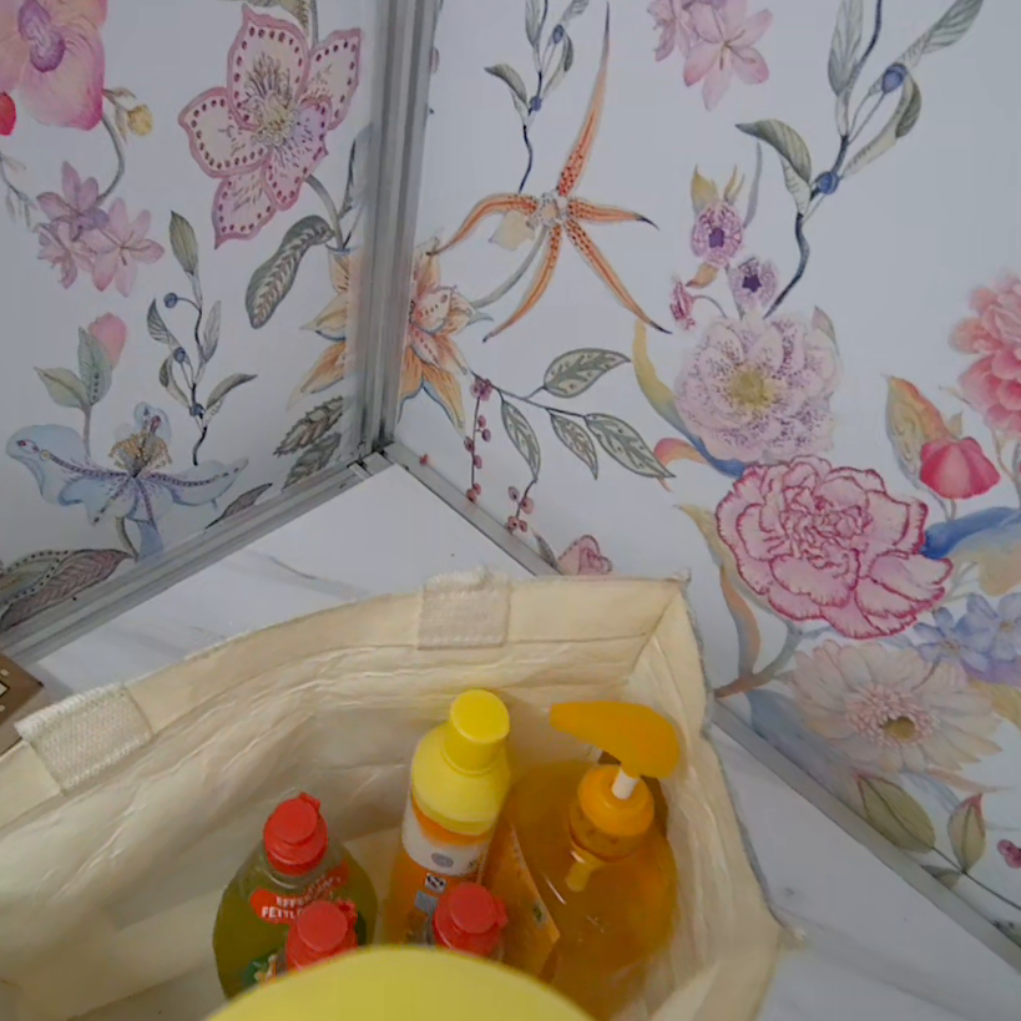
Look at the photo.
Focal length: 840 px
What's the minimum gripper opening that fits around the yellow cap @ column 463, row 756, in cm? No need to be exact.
5 cm
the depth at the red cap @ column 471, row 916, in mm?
356 mm
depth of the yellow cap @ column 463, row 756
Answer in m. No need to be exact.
0.38 m
